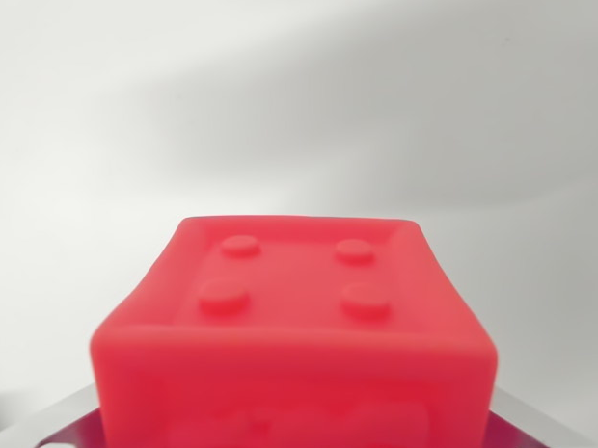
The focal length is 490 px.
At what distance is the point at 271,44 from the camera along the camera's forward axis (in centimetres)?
19.4

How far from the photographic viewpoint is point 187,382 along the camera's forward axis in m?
0.069

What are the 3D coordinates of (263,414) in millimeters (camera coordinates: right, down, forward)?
(-5, 27, 71)

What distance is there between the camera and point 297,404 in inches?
2.74

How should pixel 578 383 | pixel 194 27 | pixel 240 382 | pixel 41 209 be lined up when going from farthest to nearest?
1. pixel 578 383
2. pixel 41 209
3. pixel 194 27
4. pixel 240 382

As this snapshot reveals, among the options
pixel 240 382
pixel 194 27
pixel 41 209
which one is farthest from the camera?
pixel 41 209

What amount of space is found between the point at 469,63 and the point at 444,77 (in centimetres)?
1.1

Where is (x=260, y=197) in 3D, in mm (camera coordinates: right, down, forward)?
(-17, -11, 212)

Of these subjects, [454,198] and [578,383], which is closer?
[454,198]

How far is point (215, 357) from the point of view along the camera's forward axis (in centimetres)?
6.7

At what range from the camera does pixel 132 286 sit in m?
0.224

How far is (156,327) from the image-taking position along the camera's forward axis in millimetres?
69

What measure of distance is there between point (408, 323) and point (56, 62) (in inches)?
7.32

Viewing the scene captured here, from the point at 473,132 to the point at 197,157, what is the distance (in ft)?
0.380

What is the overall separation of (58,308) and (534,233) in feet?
0.713

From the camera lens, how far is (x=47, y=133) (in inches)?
8.07

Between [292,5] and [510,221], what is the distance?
0.129 meters

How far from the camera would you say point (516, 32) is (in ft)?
0.629

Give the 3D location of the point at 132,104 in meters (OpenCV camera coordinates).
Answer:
(-0.068, -0.049, 0.201)

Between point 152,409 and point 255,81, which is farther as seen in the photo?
point 255,81

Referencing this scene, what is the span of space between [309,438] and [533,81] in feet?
0.587

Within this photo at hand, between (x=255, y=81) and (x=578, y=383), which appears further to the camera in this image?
(x=578, y=383)

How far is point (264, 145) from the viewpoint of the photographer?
205 mm
